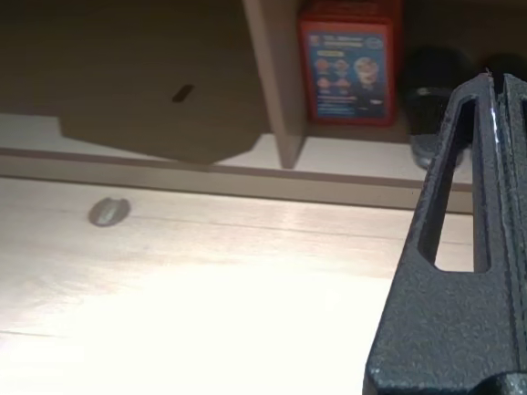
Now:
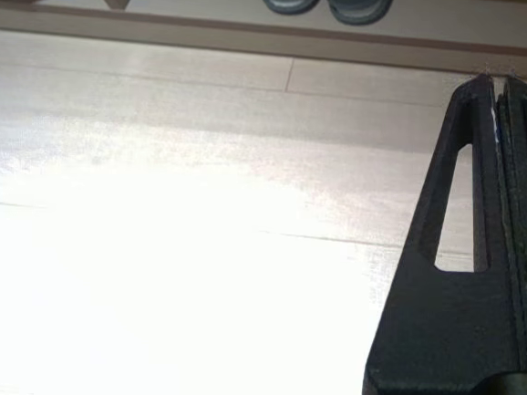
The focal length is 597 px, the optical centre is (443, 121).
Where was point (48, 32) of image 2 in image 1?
[211, 192]
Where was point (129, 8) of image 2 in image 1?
[297, 167]
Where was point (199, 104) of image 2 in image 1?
[352, 253]
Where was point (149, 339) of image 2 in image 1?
out of view
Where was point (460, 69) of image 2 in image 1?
out of view
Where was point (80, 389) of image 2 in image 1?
out of view
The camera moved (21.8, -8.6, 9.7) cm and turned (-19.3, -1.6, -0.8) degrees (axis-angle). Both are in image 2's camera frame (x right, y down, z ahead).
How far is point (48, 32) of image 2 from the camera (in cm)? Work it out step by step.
Match in image 1: (211, 192)
Lens distortion: small
Without the rotation = (211, 192) rotated by (19.3, 1.6, 0.8) degrees = (227, -14)
Shift in x = 227 - 48 = 179 px
Pixels from centre = 227 - 443 = -216 px
Depth = (focal length * move right - pixels from centre * move ahead) / shift = (597 * 21.8 - (-216) * 9.7) / 179 = (13014.6 - (-2095.2)) / 179 = 15109.8 / 179 = 84.4 cm
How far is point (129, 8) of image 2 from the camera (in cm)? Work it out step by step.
Match in image 1: (297, 167)
Lens distortion: small
Without the rotation = (297, 167) rotated by (19.3, 1.6, 0.8) degrees = (311, -39)
Shift in x = 311 - 129 = 182 px
Pixels from centre = 311 - 443 = -132 px
Depth = (focal length * move right - pixels from centre * move ahead) / shift = (597 * 21.8 - (-132) * 9.7) / 182 = (13014.6 - (-1280.4)) / 182 = 14295 / 182 = 78.5 cm
